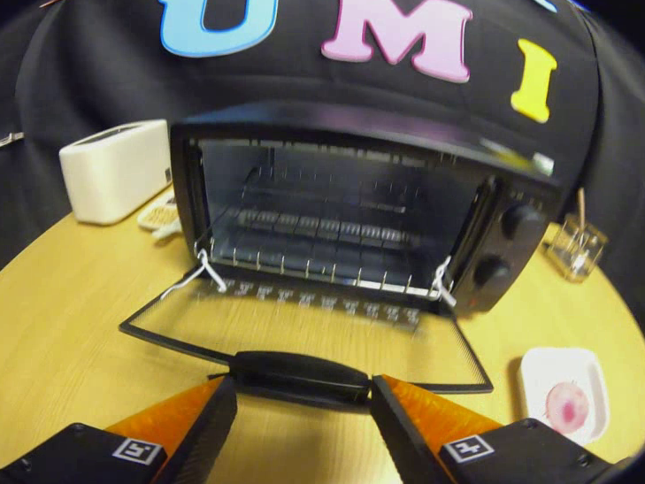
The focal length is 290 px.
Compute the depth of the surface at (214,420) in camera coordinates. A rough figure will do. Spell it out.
Nine centimetres
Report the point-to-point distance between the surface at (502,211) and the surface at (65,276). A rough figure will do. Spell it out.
Fifty-five centimetres
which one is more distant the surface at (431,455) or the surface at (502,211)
The surface at (502,211)
